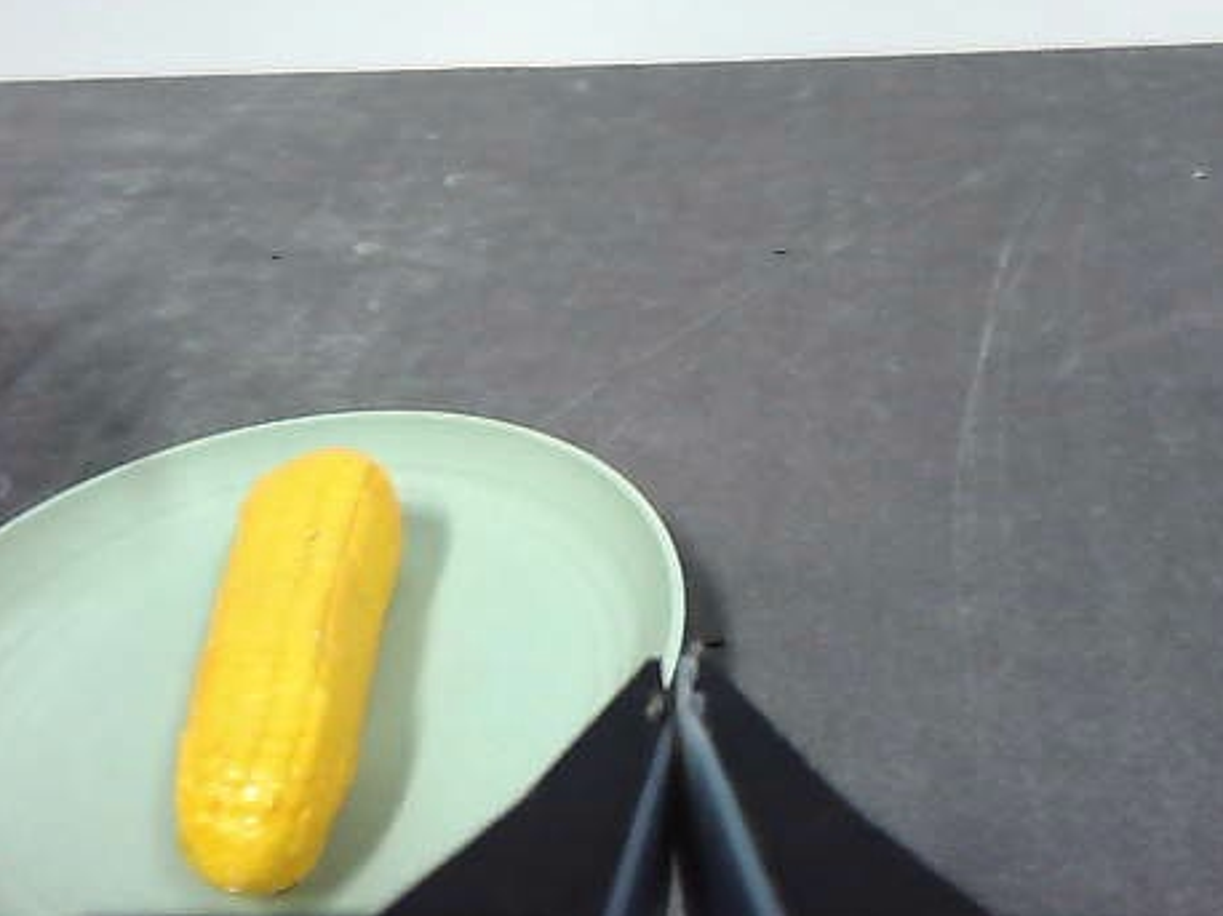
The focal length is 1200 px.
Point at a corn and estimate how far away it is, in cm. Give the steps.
Position in the image: (289, 660)
Edges: (201, 649), (373, 690)
Apparent span = √((373 − 201)² + (690 − 649)²) = 177 px
Real span ≈ 3.8 cm
Distance = focal length × real span ÷ apparent span = 1200 × 3.8 ÷ 177 = 25.8 cm
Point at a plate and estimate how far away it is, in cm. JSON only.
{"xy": [554, 570], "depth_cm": 32.9}
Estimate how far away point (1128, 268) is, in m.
0.48
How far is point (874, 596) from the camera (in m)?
0.32
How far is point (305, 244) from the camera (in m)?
0.55
